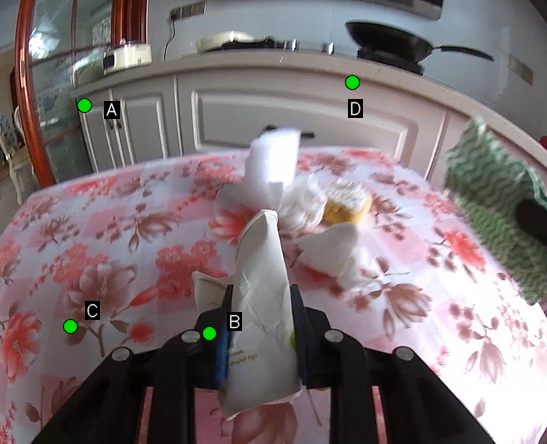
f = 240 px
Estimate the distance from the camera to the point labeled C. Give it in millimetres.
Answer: 128 millimetres
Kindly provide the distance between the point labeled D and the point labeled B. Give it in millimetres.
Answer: 547 millimetres
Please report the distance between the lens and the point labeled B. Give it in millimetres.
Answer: 80 millimetres
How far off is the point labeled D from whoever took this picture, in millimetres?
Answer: 441 millimetres
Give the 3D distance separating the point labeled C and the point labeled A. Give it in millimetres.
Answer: 1195 millimetres
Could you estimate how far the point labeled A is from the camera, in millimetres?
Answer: 771 millimetres
